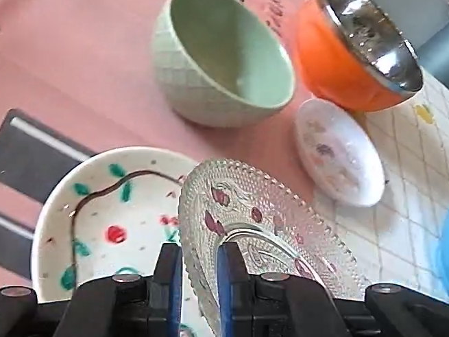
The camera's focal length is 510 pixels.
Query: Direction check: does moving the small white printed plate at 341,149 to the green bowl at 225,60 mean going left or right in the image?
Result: Left
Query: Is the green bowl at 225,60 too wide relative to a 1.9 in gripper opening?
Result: Yes
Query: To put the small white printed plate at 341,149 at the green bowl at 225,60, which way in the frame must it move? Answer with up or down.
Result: Up
